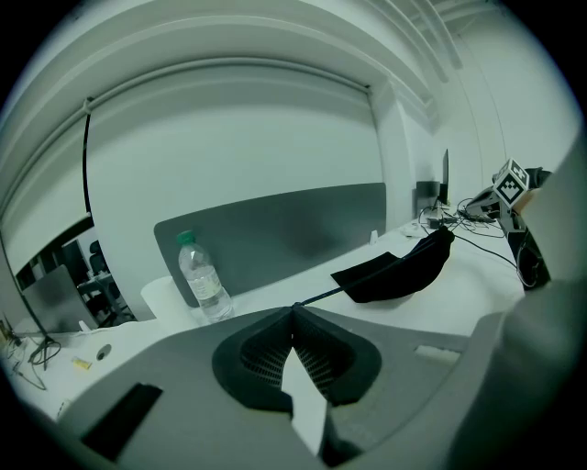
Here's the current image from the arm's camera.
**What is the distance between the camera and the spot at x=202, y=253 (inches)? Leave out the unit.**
9.9

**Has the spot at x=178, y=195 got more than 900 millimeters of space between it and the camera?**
Nope

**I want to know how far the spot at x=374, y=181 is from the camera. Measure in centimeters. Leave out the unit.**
88.1

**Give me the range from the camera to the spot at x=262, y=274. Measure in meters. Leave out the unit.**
0.383

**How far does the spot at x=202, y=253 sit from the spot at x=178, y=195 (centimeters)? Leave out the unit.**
40.2

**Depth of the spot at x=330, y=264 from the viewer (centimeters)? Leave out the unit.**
45.9

